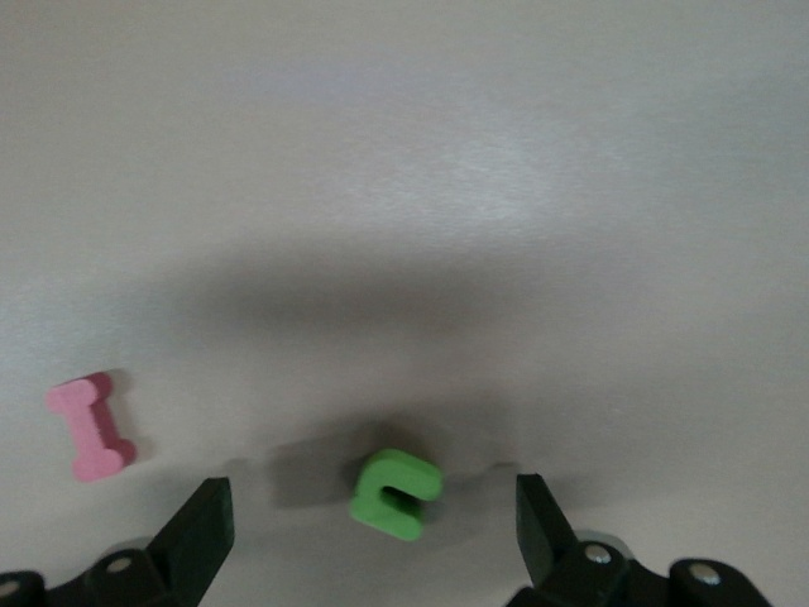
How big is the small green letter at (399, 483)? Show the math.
Real size ≈ 2.5 cm
Edges: (379, 529), (412, 454)
Apparent size = √((412 − 379)² + (529 − 454)²) = 82 px
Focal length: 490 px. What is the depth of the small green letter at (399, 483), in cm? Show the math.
Distance = focal length × real size ÷ apparent size = 490 × 2.5 ÷ 82 = 14.9 cm
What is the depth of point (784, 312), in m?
0.147
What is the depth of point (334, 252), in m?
0.149
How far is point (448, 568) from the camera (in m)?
0.160
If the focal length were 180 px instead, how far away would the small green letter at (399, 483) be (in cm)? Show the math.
Distance = focal length × real size ÷ apparent size = 180 × 2.5 ÷ 82 = 5.5 cm
